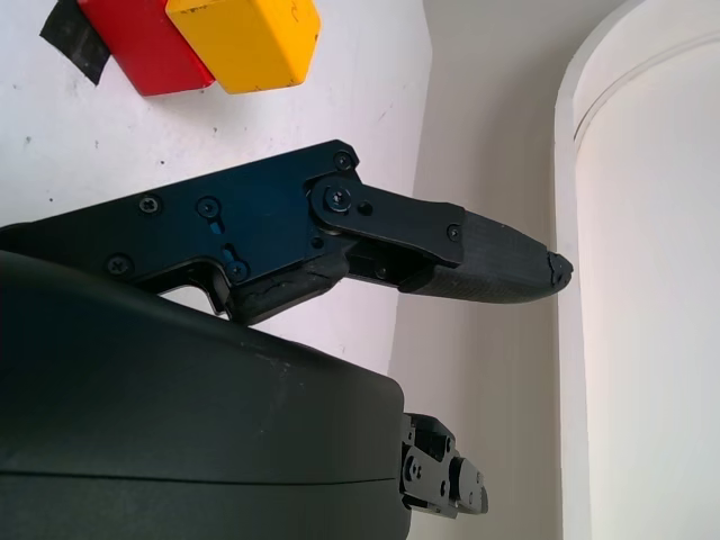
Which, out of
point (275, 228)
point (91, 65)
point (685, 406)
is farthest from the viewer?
point (685, 406)

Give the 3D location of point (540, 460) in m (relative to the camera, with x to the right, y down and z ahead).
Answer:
(0.205, 0.227, 0.527)

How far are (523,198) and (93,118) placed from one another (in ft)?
2.02

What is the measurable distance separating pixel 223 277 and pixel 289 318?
1.037 feet

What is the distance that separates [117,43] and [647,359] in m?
0.63

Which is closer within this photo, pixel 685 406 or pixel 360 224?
pixel 360 224

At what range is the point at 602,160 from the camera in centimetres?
69.9

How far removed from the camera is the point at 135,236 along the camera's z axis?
7.4 cm

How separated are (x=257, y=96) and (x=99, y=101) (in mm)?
140

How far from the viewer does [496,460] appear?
1.786 feet

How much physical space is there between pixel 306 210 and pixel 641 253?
0.66m

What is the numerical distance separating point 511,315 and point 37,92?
56.4 centimetres

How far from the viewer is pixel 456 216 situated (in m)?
0.10

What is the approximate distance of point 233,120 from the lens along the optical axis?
1.022ft

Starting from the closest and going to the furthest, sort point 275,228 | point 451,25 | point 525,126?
1. point 275,228
2. point 525,126
3. point 451,25

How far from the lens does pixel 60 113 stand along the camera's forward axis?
19.5 centimetres

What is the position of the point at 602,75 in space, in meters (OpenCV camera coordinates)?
(0.397, -0.333, 0.747)

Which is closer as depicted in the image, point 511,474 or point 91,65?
point 91,65

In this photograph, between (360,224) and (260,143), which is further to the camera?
(260,143)

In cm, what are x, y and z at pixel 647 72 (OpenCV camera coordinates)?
(48.1, -34.3, 75.7)

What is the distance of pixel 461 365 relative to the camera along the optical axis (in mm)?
607

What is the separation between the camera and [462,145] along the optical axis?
775 millimetres

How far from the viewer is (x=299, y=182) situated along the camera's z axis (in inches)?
3.47
